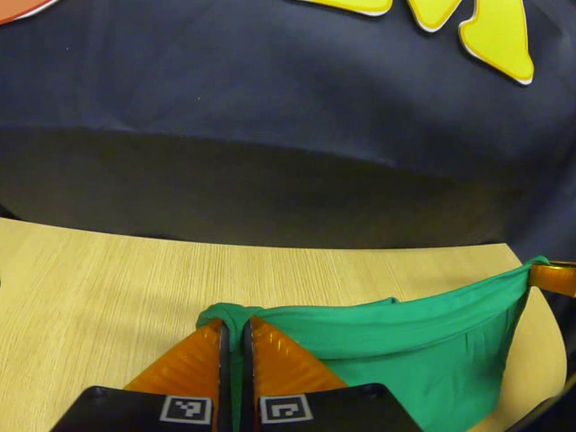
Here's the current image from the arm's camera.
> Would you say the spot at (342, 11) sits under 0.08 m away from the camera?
No.
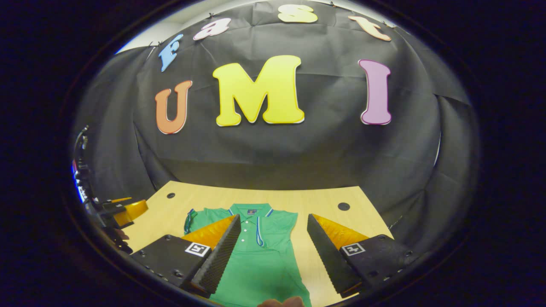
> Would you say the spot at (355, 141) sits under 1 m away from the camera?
Yes.
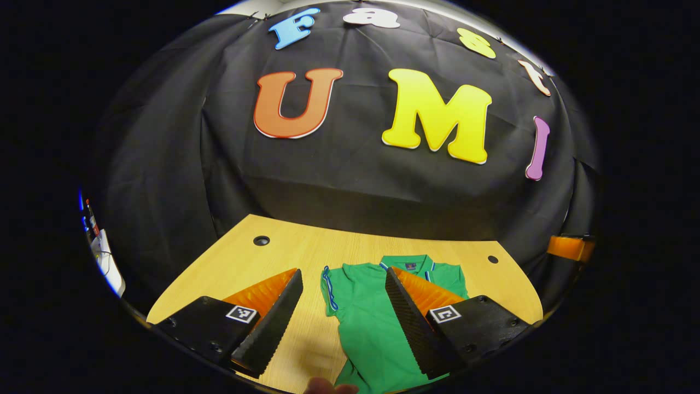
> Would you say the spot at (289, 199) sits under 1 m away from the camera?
Yes.
